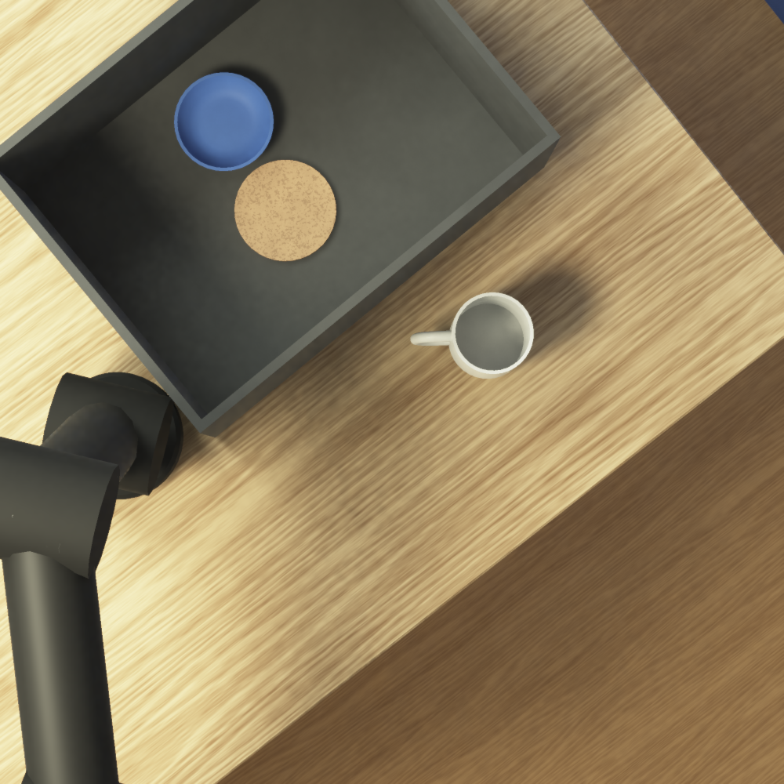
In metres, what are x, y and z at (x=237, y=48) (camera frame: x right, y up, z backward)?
(-0.146, 0.324, -1.924)

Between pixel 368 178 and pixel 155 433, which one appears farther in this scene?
pixel 368 178

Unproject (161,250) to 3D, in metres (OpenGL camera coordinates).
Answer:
(-0.216, 0.133, -1.915)

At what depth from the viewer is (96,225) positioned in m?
1.915

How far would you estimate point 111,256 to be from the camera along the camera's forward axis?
6.280ft

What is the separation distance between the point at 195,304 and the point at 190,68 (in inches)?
8.77

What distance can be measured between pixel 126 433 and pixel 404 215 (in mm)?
360

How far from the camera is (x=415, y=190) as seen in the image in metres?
1.920

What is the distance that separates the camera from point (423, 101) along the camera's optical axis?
6.311 feet

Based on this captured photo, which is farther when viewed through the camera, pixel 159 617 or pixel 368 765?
pixel 368 765

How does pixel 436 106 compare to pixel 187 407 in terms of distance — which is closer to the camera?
pixel 187 407

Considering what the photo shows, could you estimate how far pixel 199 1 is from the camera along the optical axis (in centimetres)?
177.4

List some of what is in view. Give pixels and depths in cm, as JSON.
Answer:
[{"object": "bowl", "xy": [223, 121], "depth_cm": 191.7}, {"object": "coaster", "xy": [284, 210], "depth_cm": 191.4}]

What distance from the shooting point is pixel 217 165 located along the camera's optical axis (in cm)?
190.5

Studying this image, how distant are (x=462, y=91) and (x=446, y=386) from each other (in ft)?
0.915

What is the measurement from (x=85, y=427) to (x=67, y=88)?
0.405 m

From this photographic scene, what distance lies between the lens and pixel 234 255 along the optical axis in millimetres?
1915

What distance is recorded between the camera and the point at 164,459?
73.79 inches
